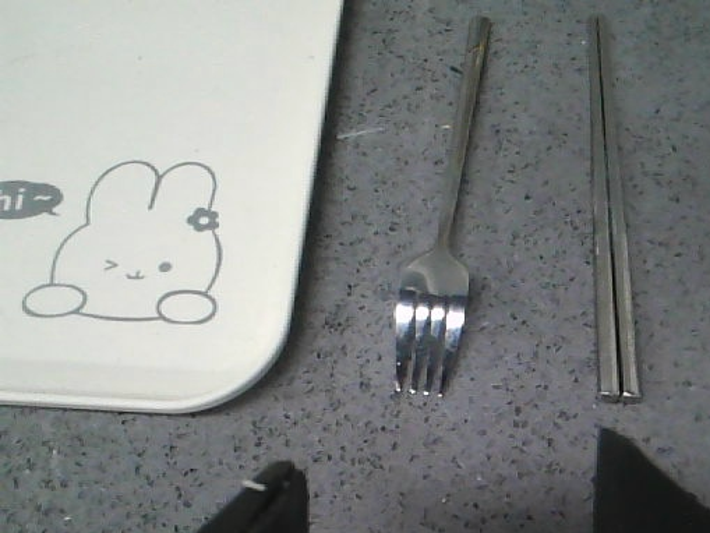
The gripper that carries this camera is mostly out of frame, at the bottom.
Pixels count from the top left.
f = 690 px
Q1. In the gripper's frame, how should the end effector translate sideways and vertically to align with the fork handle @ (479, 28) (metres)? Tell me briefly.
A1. Go 0.012 m right and 0.084 m up.

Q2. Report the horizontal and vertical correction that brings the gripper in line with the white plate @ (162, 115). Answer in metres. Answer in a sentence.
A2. Before approaching the white plate, the arm must first move 0.120 m left and 0.049 m up.

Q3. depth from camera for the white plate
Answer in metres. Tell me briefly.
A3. The depth of the white plate is 0.286 m.

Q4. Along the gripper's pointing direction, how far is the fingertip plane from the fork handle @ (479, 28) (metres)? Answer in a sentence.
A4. In the pointing direction, the distance still to close between the jaws and the fork handle @ (479, 28) is 0.242 m.

